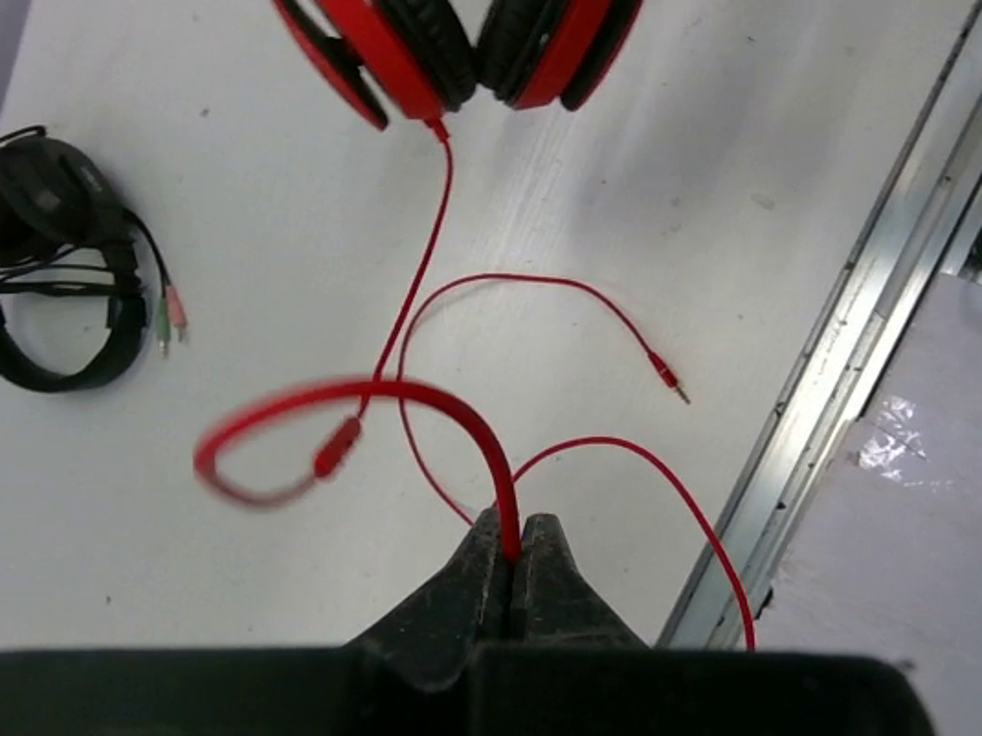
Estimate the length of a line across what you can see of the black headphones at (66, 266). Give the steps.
True size: about 18.9 cm
Endpoints: (66, 144), (66, 391)
Apparent size = 391 - 144 = 247 px
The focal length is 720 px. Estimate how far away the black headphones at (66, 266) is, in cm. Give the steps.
Depth = focal length * true size / apparent size = 720 * 18.9 / 247 = 55.1 cm
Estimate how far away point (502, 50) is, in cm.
28.9
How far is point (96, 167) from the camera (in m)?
0.56
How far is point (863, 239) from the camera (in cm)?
40.7
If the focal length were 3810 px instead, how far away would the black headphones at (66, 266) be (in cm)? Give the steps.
Depth = focal length * true size / apparent size = 3810 * 18.9 / 247 = 291.5 cm
